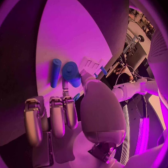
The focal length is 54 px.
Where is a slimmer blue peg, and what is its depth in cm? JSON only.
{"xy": [55, 72], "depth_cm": 8.3}
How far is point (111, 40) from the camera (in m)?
0.149
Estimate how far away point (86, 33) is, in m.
0.078
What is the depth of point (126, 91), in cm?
31.8
